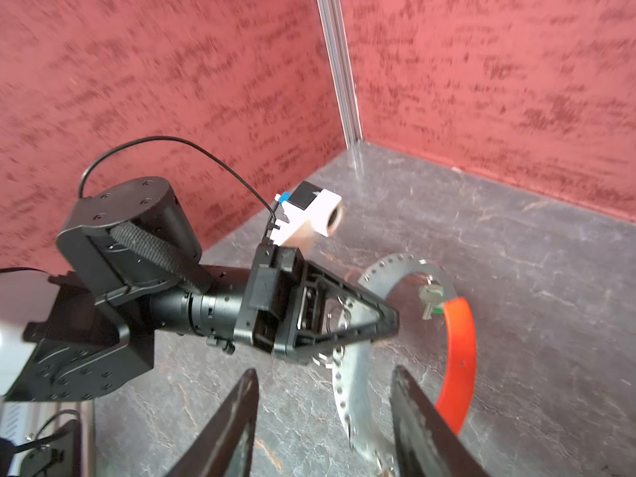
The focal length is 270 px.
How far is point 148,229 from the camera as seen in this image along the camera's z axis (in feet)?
0.568

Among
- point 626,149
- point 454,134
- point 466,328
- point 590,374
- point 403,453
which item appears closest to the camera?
point 403,453

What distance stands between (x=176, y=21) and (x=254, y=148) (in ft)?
0.795

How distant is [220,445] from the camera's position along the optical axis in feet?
0.210

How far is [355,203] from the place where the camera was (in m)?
0.548

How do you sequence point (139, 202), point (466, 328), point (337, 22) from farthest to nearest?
point (337, 22), point (466, 328), point (139, 202)

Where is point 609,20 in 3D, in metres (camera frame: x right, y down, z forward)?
(0.323, -0.226, 0.286)

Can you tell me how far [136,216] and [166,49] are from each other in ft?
1.394

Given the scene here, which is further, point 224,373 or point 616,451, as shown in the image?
point 224,373

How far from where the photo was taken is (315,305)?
0.202 metres

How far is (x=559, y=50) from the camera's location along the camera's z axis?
332mm

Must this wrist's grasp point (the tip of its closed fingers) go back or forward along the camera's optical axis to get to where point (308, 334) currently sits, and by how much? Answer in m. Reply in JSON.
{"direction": "forward", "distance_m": 0.090}

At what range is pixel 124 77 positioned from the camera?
16.93 inches

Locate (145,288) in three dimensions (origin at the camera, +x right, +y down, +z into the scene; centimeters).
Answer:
(-11.9, 3.3, 18.8)

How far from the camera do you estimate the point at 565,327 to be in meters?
0.301

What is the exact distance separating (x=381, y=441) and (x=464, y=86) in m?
0.503

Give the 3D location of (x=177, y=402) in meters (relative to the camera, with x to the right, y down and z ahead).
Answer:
(-0.190, 0.209, 0.372)

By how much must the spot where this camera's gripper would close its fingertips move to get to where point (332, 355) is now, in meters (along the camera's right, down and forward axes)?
(0.011, 0.032, 0.103)

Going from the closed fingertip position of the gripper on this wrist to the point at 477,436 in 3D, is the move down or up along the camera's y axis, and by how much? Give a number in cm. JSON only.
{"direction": "down", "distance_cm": 13.2}

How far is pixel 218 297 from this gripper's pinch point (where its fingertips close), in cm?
13.2

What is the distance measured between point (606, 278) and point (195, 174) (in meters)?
0.672

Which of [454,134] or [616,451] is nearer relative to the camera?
[616,451]

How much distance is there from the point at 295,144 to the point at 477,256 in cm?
47.0

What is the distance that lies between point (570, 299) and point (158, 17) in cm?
69.5

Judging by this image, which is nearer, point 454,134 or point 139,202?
point 139,202

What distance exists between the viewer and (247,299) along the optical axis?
176 mm

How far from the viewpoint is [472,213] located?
1.465 feet
